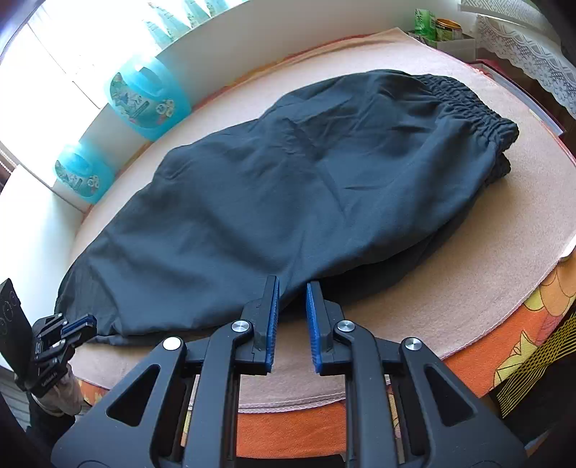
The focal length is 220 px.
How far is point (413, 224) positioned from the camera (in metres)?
0.112

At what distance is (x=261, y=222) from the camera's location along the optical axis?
0.173m

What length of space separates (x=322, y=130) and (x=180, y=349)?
192 mm

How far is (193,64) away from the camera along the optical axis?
1.260 ft

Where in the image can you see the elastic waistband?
(478, 111)

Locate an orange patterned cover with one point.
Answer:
[478, 360]

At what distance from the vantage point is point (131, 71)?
29.8cm

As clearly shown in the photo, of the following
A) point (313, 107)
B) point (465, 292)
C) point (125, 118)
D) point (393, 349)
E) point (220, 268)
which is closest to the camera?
point (393, 349)

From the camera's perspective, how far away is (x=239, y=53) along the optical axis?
395 millimetres

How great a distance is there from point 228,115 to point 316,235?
0.988 ft

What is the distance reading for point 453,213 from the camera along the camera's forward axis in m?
0.111

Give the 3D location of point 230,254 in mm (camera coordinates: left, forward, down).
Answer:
(47, 177, 22)

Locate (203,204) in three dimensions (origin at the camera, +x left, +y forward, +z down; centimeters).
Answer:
(8.1, 20.3, -2.2)

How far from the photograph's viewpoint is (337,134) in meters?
0.181

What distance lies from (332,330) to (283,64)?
1.605ft

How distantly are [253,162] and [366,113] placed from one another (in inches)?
4.46

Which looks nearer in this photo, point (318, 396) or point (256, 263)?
point (318, 396)

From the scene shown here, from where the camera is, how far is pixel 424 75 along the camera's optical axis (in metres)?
0.169

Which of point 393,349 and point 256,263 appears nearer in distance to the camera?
point 393,349
